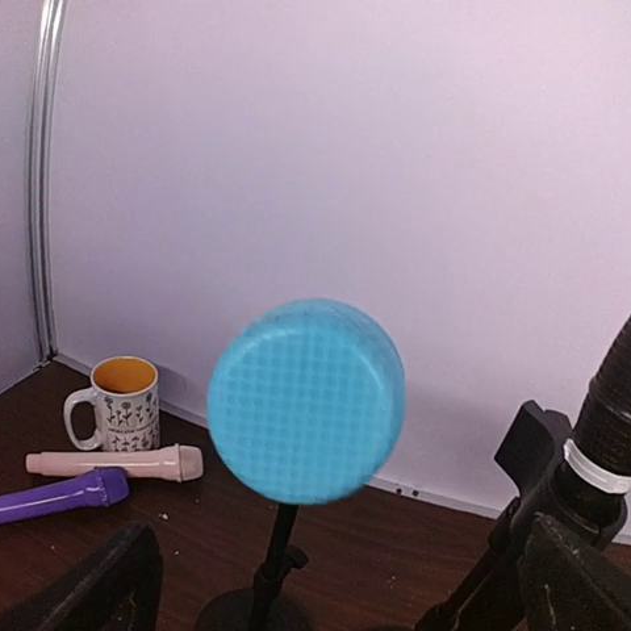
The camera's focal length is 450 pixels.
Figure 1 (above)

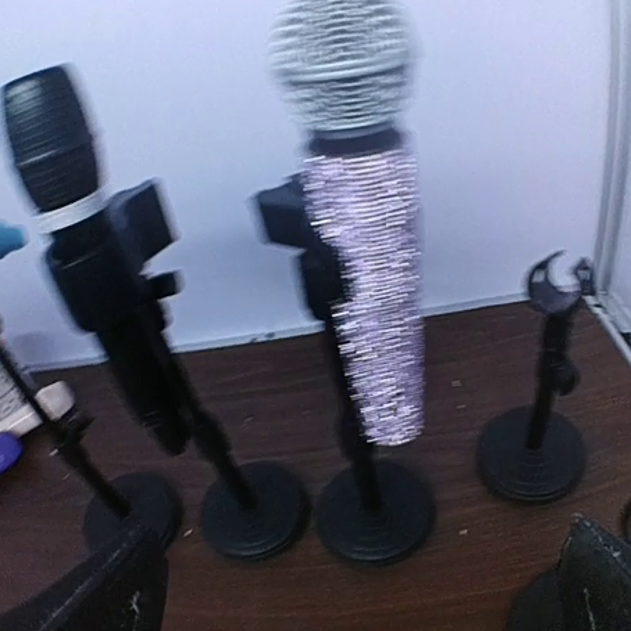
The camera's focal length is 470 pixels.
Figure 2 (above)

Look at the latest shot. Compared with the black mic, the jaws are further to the right in the image.
